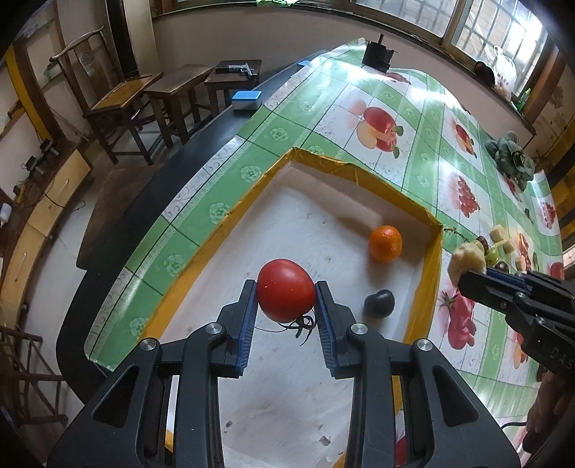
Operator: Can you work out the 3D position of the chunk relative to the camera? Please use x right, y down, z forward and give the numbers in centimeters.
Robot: (12.2, 1.8, 11.2)
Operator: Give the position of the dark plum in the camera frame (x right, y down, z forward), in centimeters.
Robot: (8.2, 6.0, 17.6)
